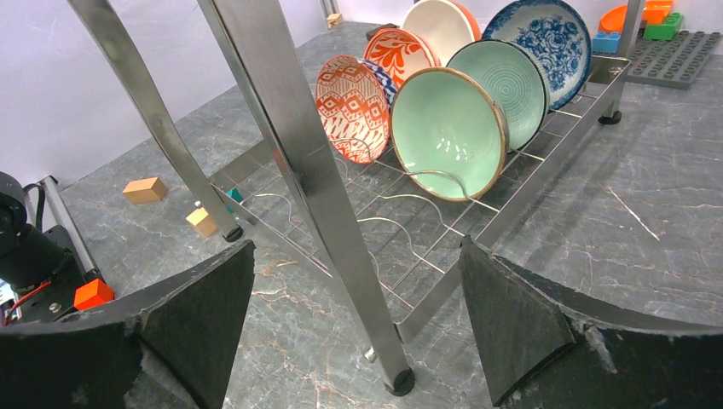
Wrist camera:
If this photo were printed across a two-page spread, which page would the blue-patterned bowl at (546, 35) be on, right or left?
right
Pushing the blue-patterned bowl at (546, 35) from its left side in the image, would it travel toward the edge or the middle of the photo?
the edge
